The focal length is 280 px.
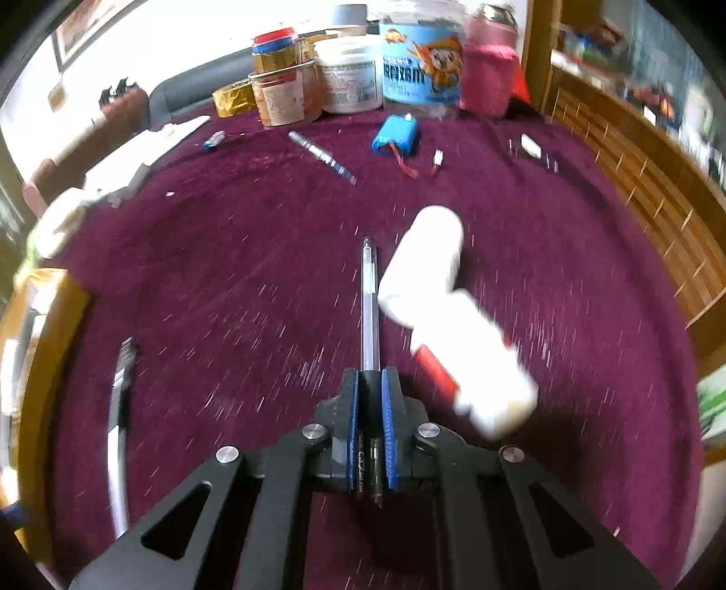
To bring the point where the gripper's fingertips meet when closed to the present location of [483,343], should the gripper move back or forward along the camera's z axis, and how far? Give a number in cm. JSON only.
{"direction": "back", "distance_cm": 2.4}

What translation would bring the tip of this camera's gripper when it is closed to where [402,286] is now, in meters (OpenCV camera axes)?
(0.016, -0.046, 0.001)

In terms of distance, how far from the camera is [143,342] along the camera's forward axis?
0.15m

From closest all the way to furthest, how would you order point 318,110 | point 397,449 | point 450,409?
point 397,449 < point 450,409 < point 318,110

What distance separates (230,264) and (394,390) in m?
0.14

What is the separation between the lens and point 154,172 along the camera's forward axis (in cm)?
28.4

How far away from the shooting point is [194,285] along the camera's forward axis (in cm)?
16.9

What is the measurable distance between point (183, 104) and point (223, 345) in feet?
5.22

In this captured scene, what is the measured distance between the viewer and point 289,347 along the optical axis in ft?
0.47

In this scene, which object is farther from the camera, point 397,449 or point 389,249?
point 389,249

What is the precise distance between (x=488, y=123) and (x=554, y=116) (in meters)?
1.00

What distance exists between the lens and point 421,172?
21.7 centimetres

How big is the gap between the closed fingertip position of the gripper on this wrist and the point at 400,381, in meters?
0.02

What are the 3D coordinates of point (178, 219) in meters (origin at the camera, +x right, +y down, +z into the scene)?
(-0.177, -0.083, 0.212)

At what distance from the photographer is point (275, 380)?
13.5 centimetres

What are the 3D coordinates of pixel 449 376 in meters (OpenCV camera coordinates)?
(0.034, 0.027, 0.105)

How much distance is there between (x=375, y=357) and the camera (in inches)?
5.30

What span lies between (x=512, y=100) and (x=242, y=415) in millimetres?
506

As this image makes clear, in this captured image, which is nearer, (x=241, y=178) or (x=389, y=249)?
(x=389, y=249)

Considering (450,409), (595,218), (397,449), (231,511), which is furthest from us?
(595,218)

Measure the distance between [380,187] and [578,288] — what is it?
0.555 ft

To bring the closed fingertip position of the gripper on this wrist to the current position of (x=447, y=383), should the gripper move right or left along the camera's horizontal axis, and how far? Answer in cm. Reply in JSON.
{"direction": "right", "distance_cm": 3.2}

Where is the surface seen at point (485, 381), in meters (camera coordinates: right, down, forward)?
(0.048, 0.030, 0.100)

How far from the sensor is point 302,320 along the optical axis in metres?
0.15

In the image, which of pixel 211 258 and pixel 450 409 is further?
pixel 211 258

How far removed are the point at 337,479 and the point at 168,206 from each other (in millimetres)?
301

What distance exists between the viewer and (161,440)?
0.12 meters
